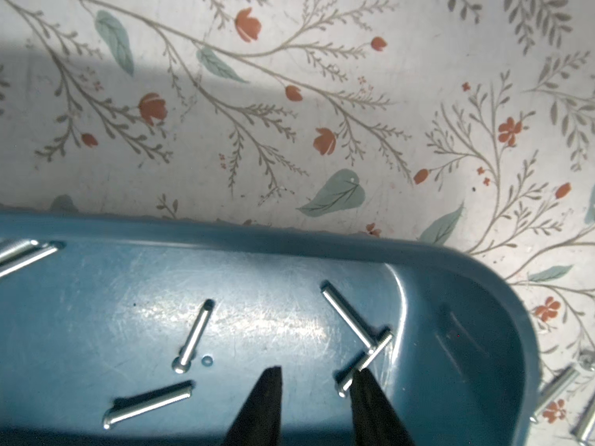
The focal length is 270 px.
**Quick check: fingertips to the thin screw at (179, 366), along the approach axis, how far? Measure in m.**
Still 0.031 m.

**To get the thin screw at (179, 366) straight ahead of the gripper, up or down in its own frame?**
Go down.

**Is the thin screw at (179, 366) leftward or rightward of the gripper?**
Easy: left.

